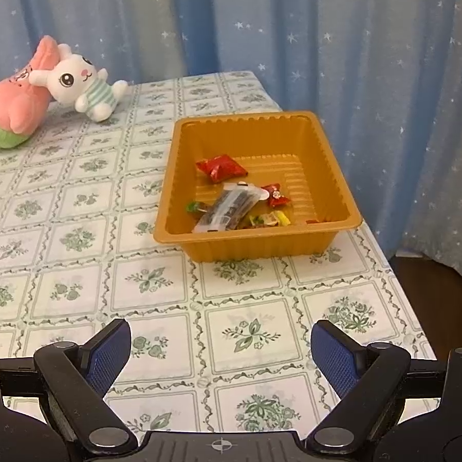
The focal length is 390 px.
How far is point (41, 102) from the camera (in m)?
0.684
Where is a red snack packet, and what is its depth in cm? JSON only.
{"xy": [220, 167], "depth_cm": 53.0}
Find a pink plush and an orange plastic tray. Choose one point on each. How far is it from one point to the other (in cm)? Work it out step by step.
Pink plush: at (15, 105), depth ≈ 63.0 cm
Orange plastic tray: at (286, 148), depth ≈ 58.2 cm
Gap across the image ≈ 50.6 cm
Depth gap = 63.0 - 58.2 = 4.8 cm
Distance = sqrt(gap across the image^2 + depth gap^2) = sqrt(50.6^2 + 4.8^2) = 50.8 cm
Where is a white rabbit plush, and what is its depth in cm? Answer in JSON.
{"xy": [74, 81], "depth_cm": 66.9}
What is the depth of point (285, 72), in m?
0.951
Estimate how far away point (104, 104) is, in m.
0.708
